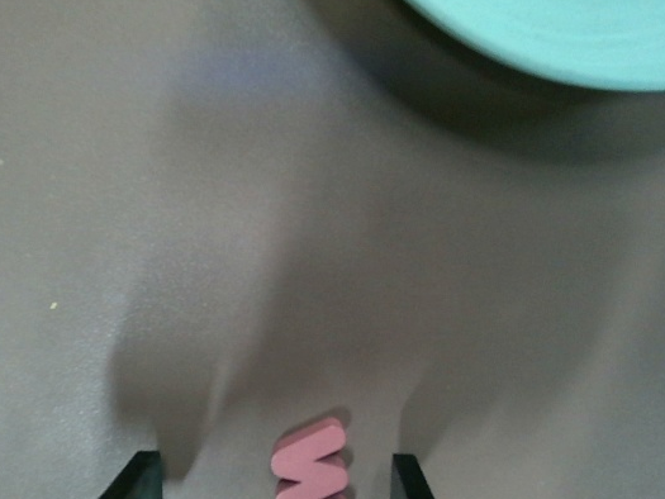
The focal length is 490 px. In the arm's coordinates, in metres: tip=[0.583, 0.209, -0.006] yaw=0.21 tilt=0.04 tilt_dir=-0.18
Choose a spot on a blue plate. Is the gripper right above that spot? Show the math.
Blue plate: at (640, 39)
Spot straight below the gripper: (280, 472)
Gap right in the image ≈ 0.104 m
Gap up in the image ≈ 0.131 m
Image right, in the arm's axes = (cos(yaw), sin(yaw)) = (cos(0.21), sin(0.21)) = (0.978, 0.208)
Image up, in the arm's axes = (-sin(yaw), cos(yaw)) = (-0.208, 0.978)
Move = gap right * image right + gap up * image up = 0.104 * (0.978, 0.208) + 0.131 * (-0.208, 0.978) = (0.074, 0.150) m
Target = tip + move = (0.583, 0.209) + (0.074, 0.150) = (0.657, 0.359) m
Length of the move = sqrt(0.074^2 + 0.150^2) = 0.167 m
Lined up (within 0.02 m)? 0.167 >= 0.02, so no
